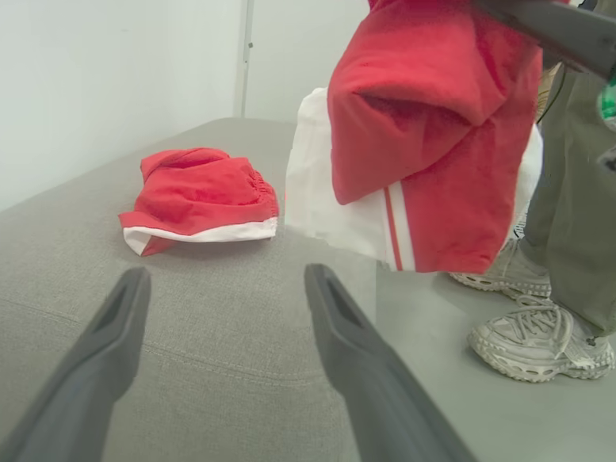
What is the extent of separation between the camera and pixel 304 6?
1.643 m

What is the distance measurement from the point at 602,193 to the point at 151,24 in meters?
1.056

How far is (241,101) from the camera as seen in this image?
72.97 inches

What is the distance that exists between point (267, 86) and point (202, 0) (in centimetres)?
57.8

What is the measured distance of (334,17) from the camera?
5.308 feet

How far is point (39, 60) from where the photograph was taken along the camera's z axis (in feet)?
2.109

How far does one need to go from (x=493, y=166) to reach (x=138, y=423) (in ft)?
1.161

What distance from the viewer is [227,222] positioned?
40.1 cm

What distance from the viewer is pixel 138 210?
42.9 centimetres

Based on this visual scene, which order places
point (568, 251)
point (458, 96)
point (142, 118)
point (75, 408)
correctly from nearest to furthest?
point (75, 408) < point (458, 96) < point (568, 251) < point (142, 118)

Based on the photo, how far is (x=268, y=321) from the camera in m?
0.366

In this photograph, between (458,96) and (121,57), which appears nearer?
(458,96)

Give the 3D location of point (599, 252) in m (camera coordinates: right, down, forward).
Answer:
(0.493, 0.038, 0.732)

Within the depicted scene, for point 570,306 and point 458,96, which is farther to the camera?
point 570,306

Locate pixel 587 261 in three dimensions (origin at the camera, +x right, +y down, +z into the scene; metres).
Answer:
(0.489, 0.054, 0.755)

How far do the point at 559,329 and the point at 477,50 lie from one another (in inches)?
30.91

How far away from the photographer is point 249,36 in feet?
5.728

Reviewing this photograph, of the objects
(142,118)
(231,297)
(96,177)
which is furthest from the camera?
(142,118)

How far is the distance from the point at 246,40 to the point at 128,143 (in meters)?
0.991

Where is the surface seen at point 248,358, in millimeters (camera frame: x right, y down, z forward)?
(-52, 114, 337)

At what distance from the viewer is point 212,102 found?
1.550 m

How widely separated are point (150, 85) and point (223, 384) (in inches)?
38.75

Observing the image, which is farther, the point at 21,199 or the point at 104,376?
the point at 21,199
